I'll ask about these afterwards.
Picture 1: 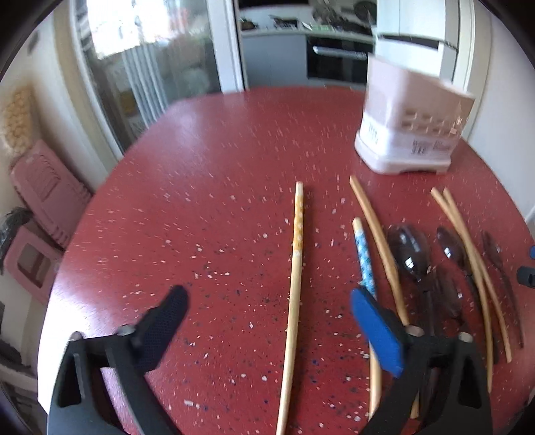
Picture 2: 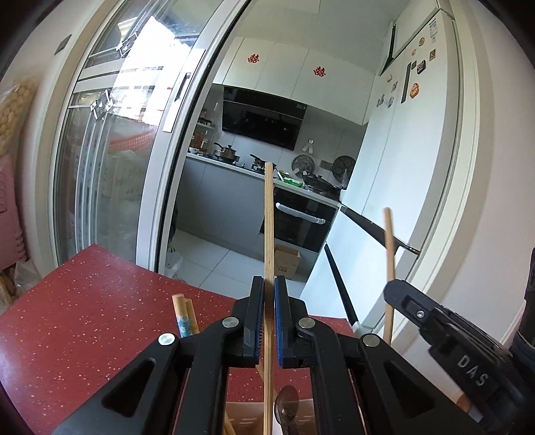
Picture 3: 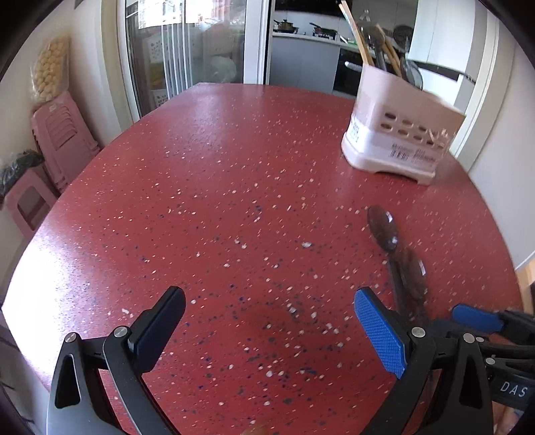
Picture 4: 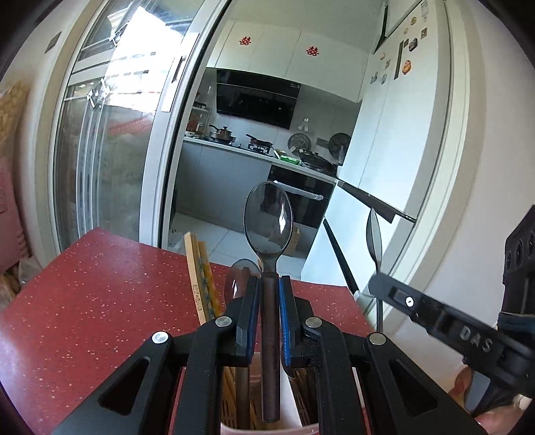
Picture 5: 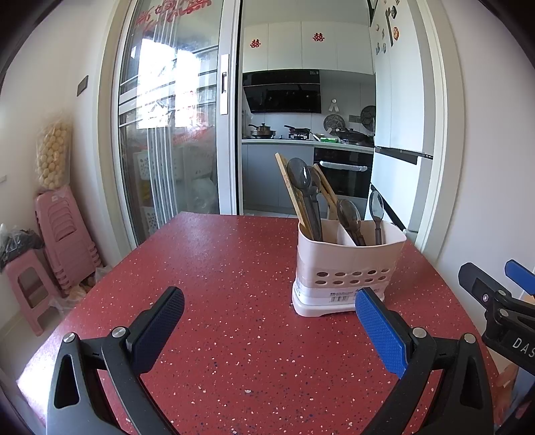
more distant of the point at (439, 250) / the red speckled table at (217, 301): The point at (439, 250).
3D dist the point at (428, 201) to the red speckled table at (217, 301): 24.2 inches.
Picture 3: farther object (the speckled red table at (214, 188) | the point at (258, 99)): The point at (258, 99).
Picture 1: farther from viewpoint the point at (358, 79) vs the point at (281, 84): The point at (281, 84).
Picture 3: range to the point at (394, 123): 7.3 inches.
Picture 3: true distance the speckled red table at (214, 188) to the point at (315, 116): 10.5 inches.
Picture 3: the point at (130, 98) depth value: 26.9 inches.
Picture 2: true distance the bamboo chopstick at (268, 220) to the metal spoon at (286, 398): 6.1 inches.
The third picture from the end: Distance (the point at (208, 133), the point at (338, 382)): 13.1 inches.
